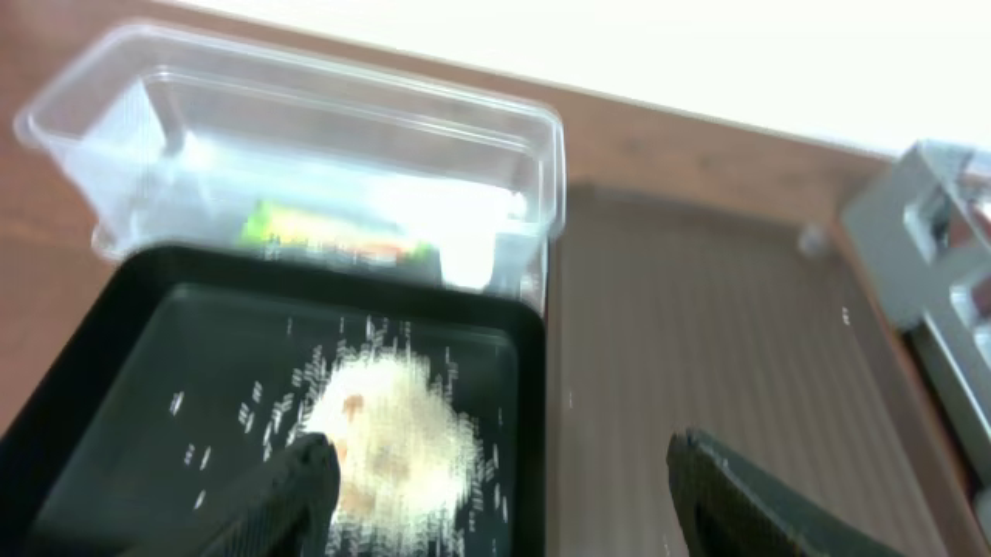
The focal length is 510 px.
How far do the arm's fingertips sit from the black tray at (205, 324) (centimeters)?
The straight-line distance between the gripper tips and the black tray at (205, 324) is 30.5 centimetres.
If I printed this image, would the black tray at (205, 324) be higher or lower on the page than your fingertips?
In the image, the black tray at (205, 324) appears higher than the fingertips.
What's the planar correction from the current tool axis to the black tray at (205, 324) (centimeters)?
The sideways and vertical offset from the gripper's axis to the black tray at (205, 324) is 19.5 centimetres to the left and 10.0 centimetres down.
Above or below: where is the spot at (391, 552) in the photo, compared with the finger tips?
The spot at (391, 552) appears below the finger tips in the photo.
